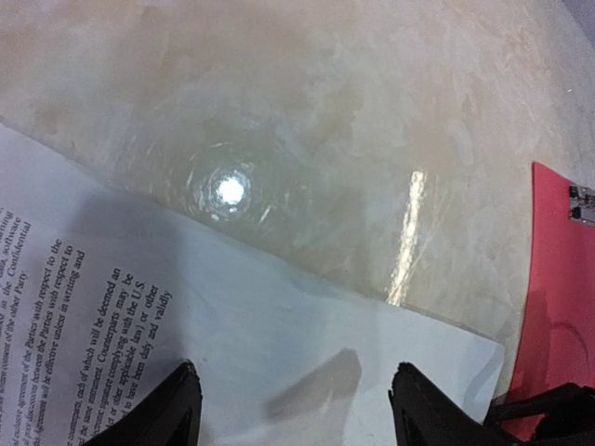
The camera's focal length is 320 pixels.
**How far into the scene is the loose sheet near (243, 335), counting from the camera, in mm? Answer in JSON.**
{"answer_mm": 100}

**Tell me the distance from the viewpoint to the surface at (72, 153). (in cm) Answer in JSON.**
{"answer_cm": 8.3}

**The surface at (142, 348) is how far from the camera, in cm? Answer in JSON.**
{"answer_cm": 8.8}

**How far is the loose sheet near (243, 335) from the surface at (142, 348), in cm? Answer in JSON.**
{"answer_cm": 3.4}

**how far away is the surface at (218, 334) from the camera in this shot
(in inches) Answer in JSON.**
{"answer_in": 3.8}

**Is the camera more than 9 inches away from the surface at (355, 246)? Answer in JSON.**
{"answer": false}

